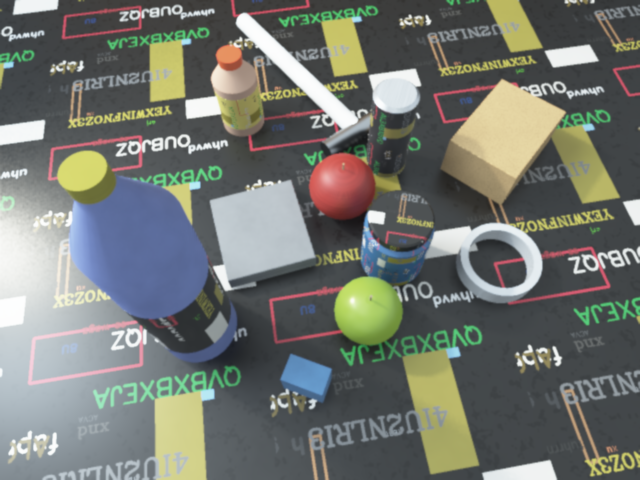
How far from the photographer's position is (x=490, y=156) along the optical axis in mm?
613

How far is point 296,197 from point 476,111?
0.839ft

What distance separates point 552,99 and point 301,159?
14.87 inches

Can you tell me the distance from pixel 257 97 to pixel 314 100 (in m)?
0.09

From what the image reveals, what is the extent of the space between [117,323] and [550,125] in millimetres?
582

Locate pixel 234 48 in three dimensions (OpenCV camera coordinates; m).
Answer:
(-0.106, -0.237, 0.622)

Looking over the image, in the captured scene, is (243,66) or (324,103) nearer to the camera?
(243,66)

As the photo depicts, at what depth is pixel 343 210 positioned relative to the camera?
59.9 centimetres

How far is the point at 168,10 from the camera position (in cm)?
83.6

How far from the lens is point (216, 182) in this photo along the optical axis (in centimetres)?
67.8

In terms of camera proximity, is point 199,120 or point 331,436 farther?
point 199,120

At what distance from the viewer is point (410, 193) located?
540mm

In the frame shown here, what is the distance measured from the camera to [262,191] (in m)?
0.64

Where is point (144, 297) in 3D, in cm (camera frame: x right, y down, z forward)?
(-13.5, 4.4, 38.7)

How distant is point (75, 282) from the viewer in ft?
2.02

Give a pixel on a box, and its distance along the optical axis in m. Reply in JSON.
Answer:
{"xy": [501, 140], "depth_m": 0.624}

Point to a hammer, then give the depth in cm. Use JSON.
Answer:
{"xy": [312, 89], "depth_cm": 72.0}

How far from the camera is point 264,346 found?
574 mm

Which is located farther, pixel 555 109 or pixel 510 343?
pixel 555 109
